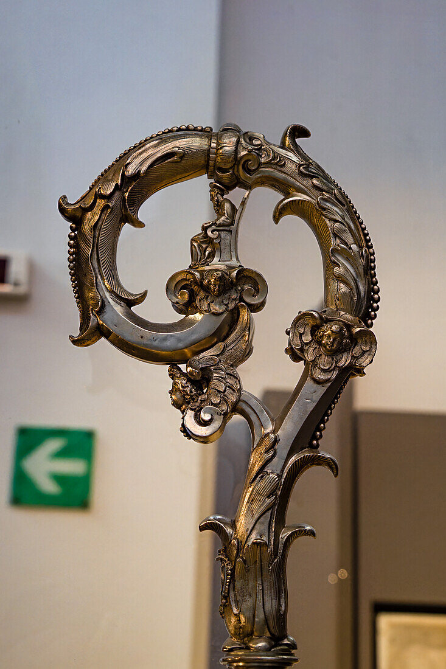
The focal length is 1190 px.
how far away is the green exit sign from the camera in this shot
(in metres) 2.22 m.
